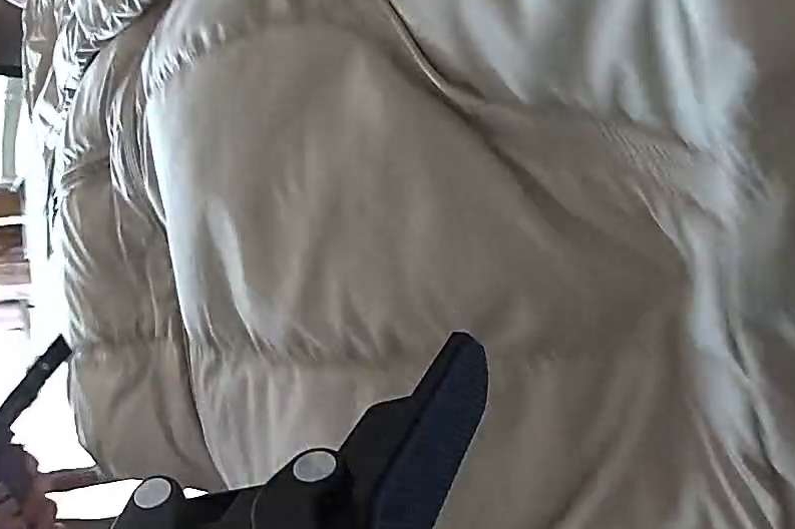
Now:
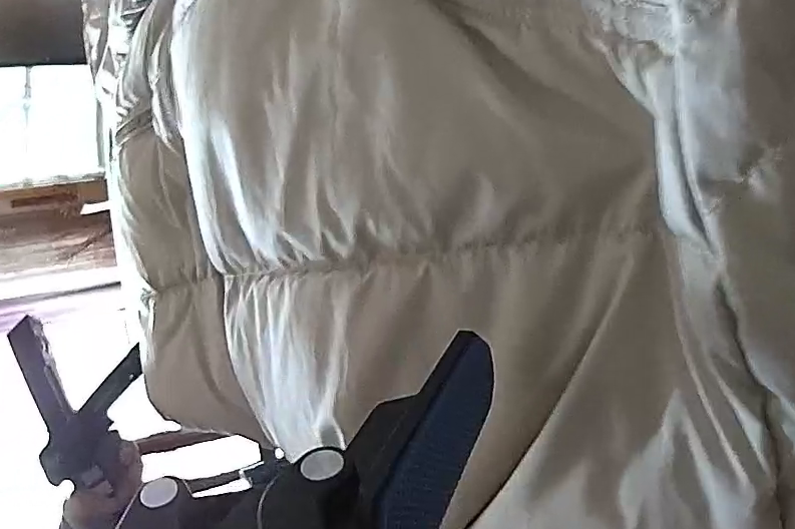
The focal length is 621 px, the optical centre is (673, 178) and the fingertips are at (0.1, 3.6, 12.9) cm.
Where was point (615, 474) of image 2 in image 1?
out of view
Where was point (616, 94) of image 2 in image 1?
[652, 234]
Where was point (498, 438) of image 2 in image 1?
[526, 514]
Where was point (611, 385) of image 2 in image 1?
[640, 477]
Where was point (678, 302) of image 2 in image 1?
[700, 407]
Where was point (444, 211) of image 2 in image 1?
[479, 325]
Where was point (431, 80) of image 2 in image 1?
[468, 198]
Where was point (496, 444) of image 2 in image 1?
[524, 519]
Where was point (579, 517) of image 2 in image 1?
out of view
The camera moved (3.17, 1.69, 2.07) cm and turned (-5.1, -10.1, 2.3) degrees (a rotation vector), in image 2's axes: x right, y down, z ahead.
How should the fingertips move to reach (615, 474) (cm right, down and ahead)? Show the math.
Match in image 1: out of view, so can't triangulate
Estimated depth: about 11.7 cm
Right of the camera: about -1.2 cm
Down from the camera: about 6.1 cm
From the fingertips = (right, down, depth) - fingertips = (-1.2, 6.1, 11.7) - (0.1, 3.6, 12.9) = (-1.3, 2.5, -1.2) cm
Between the fingers? no
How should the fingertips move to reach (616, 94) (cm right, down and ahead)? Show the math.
Match in image 1: (652, 234)
Lens distortion: small
Without the rotation = (652, 234) rotated by (5.1, 10.1, -2.3) degrees = (763, 177)
Shift in x = 763 - 616 = 147 px
Pixels from centre = 763 - 673 = 90 px
Depth = (focal length * move right - pixels from centre * move ahead) / shift = (621 * 3.17 - 90 * 2.07) / 147 = (1968.57 - 186.3) / 147 = 1782.27 / 147 = 12.1 cm
Right of the camera = (x - centre x) * depth / focal length = (616 - 673) * 12.1 / 621 = -1.1 cm
Down from the camera = (y - centre y) * depth / focal length = (94 - 178) * 12.1 / 621 = -1.6 cm
From the fingertips = (right, down, depth) - fingertips = (-1.1, -1.6, 12.1) - (0.1, 3.6, 12.9) = (-1.2, -5.2, -0.8) cm
Between the fingers? no
